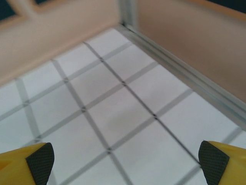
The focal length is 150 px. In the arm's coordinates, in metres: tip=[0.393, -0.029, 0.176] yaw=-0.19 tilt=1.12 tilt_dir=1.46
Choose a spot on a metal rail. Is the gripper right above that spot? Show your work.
Metal rail: pixel (184, 73)
Spot straight below the gripper: (144, 183)
Offset right in the image ≈ 0.104 m
Offset up in the image ≈ 0.199 m
Image right, in the arm's axes = (cos(yaw), sin(yaw)) = (cos(-0.19), sin(-0.19)) = (0.982, -0.189)
Image up, in the arm's axes = (-sin(yaw), cos(yaw)) = (0.189, 0.982)
Move = offset right · image right + offset up · image up = 0.104 · (0.982, -0.189) + 0.199 · (0.189, 0.982) = (0.140, 0.176) m
Goal = tip + move = (0.393, -0.029) + (0.140, 0.176) = (0.533, 0.147) m
Length of the move = √(0.140² + 0.176²) = 0.225 m
Lined up (within 0.02 m)? 0.225 ≥ 0.02, so no
